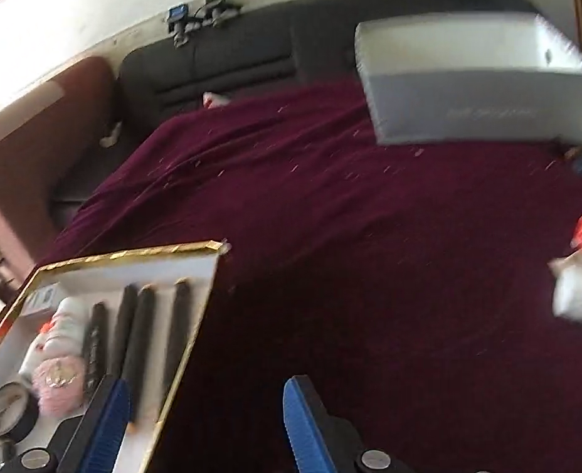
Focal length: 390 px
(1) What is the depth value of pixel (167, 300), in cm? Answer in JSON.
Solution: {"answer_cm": 32}
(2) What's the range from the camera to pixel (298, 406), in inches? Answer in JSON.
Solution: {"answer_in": 4}
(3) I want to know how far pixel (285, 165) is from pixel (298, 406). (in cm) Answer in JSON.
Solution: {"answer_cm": 38}
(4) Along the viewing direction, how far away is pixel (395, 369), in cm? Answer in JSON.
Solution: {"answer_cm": 23}
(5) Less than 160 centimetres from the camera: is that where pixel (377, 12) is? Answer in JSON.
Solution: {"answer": true}
